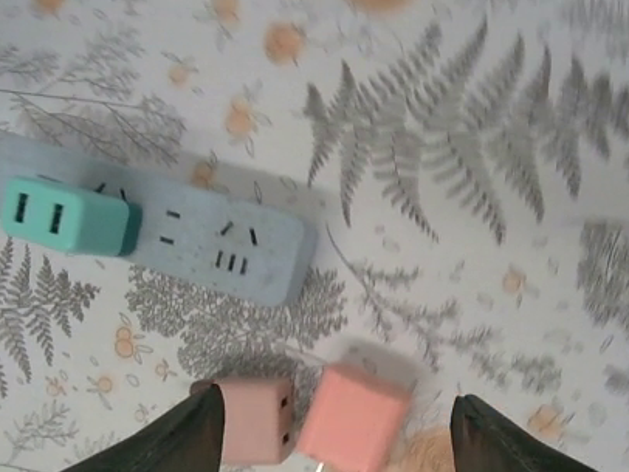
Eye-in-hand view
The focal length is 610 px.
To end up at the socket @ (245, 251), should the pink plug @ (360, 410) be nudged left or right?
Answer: left
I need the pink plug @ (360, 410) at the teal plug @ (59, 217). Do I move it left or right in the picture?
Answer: left
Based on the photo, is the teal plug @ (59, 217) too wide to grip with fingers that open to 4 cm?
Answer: no
